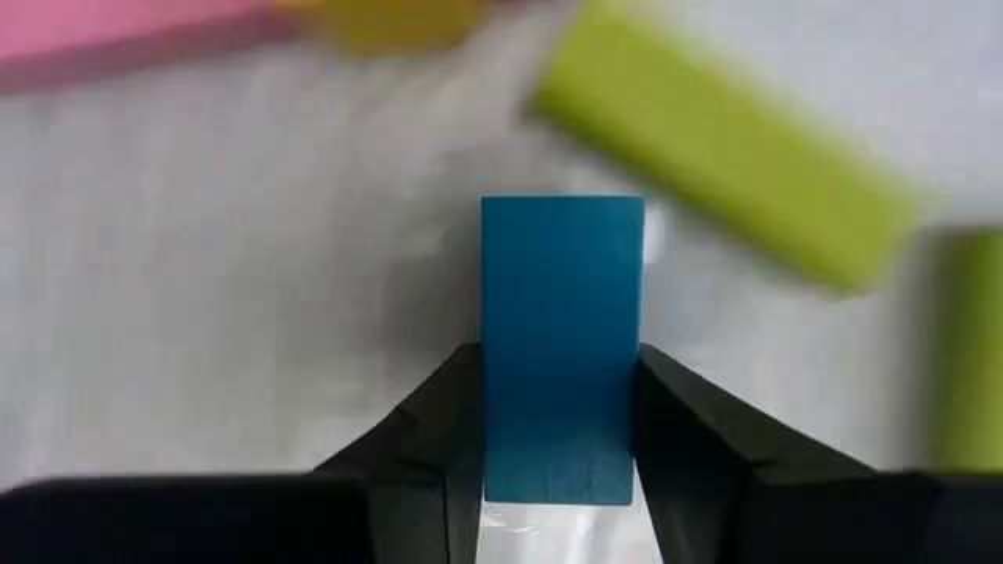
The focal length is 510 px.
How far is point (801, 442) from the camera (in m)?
0.064
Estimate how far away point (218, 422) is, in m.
0.116
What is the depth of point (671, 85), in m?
0.094
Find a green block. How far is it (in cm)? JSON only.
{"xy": [635, 91], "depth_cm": 9.4}
